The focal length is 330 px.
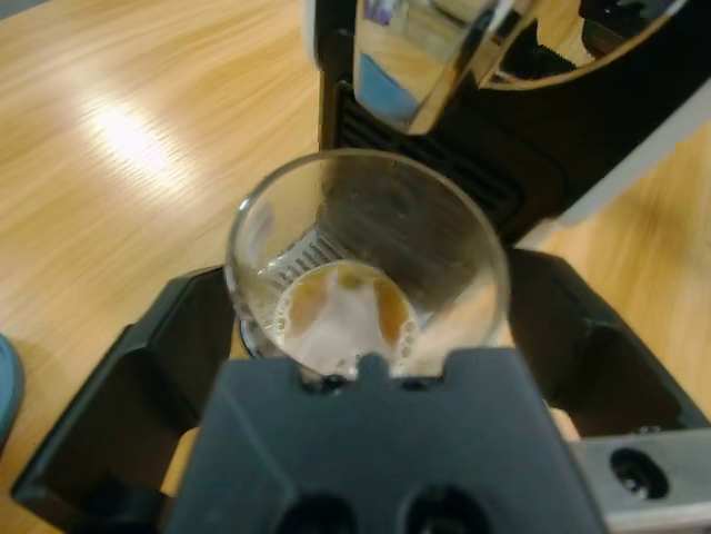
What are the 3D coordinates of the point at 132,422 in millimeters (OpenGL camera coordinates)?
(-48, -28, -69)

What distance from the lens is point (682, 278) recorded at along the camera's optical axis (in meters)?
0.26

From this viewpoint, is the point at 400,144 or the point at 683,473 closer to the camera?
the point at 683,473

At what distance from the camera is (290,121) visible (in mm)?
248

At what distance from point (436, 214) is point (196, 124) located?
208mm

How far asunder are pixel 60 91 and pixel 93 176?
0.279 feet

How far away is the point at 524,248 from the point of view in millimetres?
108

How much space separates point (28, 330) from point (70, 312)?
0.02 m

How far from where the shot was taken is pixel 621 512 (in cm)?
4.2

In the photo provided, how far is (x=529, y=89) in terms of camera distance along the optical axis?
0.247ft

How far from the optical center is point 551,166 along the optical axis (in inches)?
3.38

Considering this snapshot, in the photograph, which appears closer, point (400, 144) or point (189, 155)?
point (400, 144)

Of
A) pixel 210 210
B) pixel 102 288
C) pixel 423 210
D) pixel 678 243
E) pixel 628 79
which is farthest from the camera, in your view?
pixel 678 243

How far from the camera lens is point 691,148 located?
34.3 centimetres

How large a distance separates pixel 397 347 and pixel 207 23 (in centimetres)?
33.1

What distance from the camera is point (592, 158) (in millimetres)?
79

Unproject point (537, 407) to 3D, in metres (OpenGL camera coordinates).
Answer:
(0.026, -0.018, -0.049)

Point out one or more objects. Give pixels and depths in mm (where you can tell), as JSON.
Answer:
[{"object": "little coffee", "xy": [339, 317], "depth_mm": 118}, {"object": "glass", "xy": [367, 268]}]
